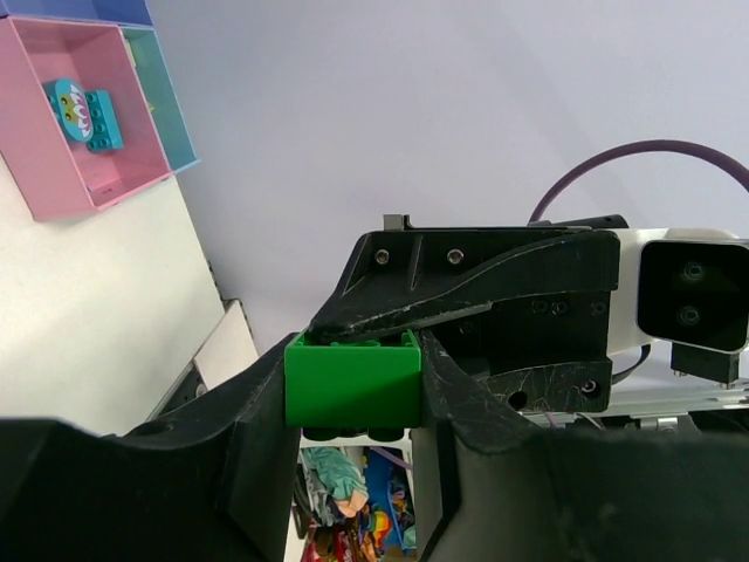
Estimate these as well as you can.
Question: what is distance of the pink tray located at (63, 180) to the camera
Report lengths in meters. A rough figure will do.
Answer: 0.42

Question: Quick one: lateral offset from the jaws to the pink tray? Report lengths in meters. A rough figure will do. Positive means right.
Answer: -0.28

